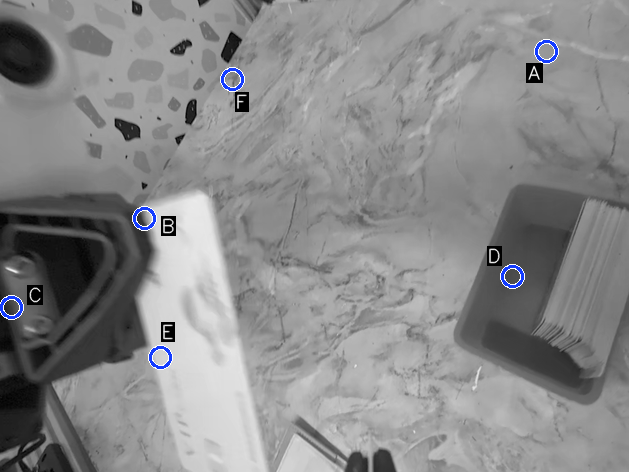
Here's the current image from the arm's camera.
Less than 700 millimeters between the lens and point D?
yes
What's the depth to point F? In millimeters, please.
Roughly 695 millimeters.
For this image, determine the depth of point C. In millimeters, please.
I'd estimate 151 millimeters.
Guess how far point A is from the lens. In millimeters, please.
That's 350 millimeters.
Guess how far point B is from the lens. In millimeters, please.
Roughly 121 millimeters.
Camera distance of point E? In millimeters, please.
Approximately 134 millimeters.
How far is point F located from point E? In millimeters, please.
Best guess: 639 millimeters.
